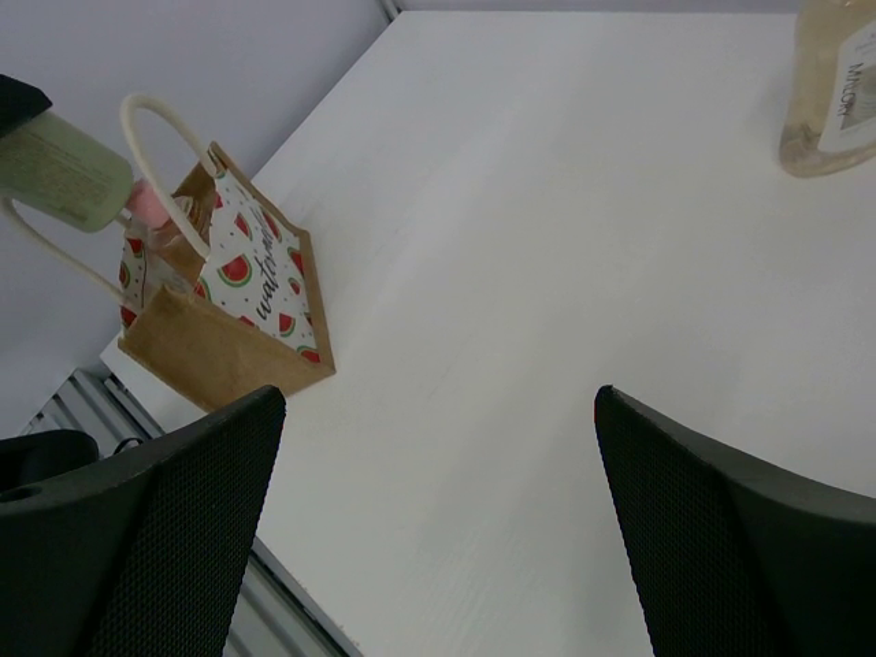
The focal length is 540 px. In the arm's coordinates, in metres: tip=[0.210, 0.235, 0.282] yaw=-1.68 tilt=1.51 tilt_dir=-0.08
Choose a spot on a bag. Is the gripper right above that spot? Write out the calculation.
Bag: at (223, 314)
Where the gripper would land: (610, 570)
Offset right in the picture ≈ -0.255 m
Offset up in the picture ≈ 0.193 m
Picture right, in the arm's axes = (cos(yaw), sin(yaw)) = (cos(-1.68), sin(-1.68)) = (-0.109, -0.994)
Picture up, in the arm's axes = (-sin(yaw), cos(yaw)) = (0.994, -0.109)
Move = offset right × picture right + offset up × picture up = -0.255 × (-0.109, -0.994) + 0.193 × (0.994, -0.109) = (0.220, 0.232) m
New position = tip + move = (0.210, 0.235) + (0.220, 0.232) = (0.430, 0.467) m
Distance to move = √(0.220² + 0.232²) = 0.320 m
Lined up (within 0.02 m)? 0.320 ≥ 0.02, so no
